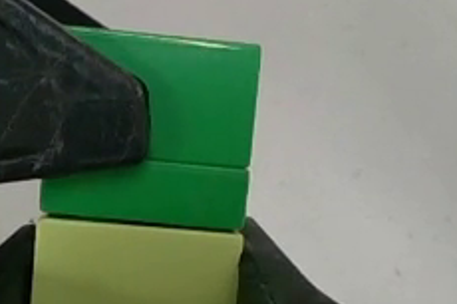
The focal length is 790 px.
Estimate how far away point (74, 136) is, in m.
0.113
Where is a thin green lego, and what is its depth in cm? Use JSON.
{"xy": [114, 285], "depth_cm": 12.1}
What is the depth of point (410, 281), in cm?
37.9
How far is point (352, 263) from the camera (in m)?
0.394
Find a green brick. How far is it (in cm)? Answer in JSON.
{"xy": [201, 82], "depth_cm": 11.9}
